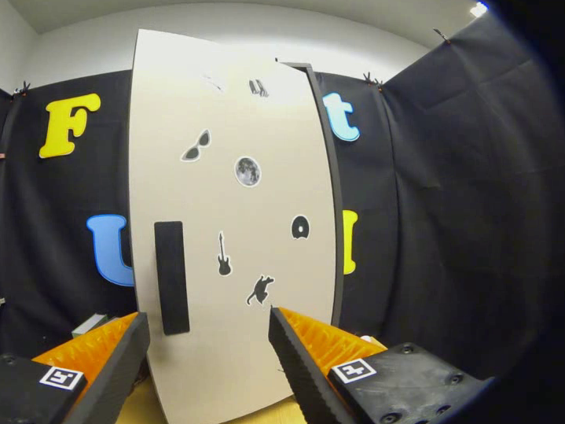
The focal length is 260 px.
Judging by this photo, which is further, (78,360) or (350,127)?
(350,127)

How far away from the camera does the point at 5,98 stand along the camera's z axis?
0.549 meters

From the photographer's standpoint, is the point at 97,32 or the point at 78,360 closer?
the point at 78,360

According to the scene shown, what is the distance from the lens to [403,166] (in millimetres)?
863

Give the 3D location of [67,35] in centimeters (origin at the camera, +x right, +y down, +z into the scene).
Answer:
(-113.4, -124.5, 75.4)

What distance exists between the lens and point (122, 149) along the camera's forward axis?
781 mm

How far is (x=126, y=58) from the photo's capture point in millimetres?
860

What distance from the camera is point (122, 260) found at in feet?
2.362

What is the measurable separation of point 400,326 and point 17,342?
4.807 ft

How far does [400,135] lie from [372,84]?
0.306m

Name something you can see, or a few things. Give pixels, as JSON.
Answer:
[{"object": "tall pale cabinet", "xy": [239, 244]}, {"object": "black vertical handle", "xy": [170, 277]}]

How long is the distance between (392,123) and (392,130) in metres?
0.041

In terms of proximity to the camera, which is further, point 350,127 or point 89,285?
point 350,127

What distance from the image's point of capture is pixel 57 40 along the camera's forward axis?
0.729 meters

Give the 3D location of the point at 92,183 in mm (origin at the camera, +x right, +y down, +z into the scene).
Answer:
(-660, -117, 723)

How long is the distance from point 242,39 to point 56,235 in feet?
4.383

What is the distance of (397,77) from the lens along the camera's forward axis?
0.883 meters

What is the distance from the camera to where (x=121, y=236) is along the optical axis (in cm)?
73.1
